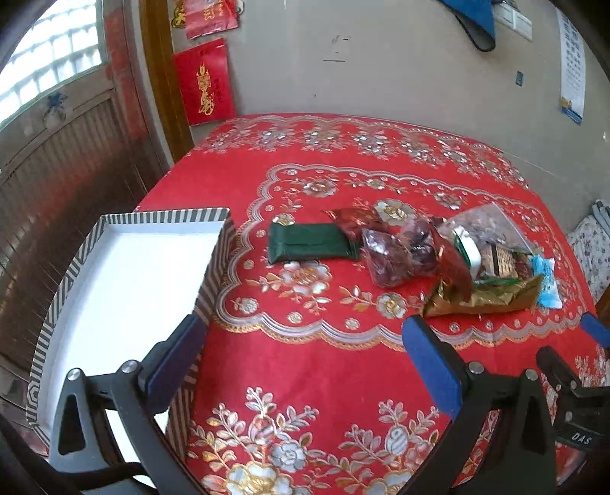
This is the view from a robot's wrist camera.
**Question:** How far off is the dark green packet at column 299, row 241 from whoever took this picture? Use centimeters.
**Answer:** 23.9 cm

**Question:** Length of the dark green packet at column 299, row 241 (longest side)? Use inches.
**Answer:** 3.6 in

